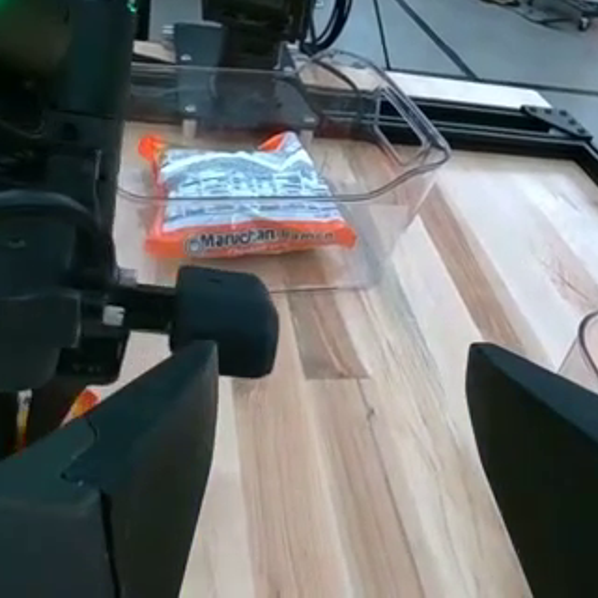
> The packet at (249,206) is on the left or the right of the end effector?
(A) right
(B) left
B
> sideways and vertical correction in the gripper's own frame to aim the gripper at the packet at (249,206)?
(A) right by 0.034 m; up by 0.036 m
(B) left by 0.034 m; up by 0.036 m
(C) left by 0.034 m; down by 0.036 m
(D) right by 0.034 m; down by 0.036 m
C
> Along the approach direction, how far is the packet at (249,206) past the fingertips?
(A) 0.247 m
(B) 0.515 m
A
